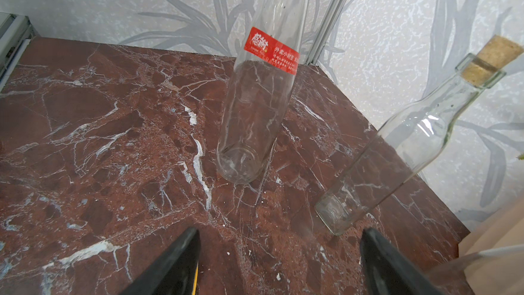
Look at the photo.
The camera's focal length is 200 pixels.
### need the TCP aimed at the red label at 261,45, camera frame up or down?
up

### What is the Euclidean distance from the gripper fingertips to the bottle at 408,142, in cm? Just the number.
17.0

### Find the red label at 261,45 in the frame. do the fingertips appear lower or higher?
lower

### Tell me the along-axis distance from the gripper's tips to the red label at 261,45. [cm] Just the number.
12.6

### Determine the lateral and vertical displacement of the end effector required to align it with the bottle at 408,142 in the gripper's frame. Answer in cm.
right by 12.8; down by 2.0

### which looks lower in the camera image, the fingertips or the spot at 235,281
the spot at 235,281

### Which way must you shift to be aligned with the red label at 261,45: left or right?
left

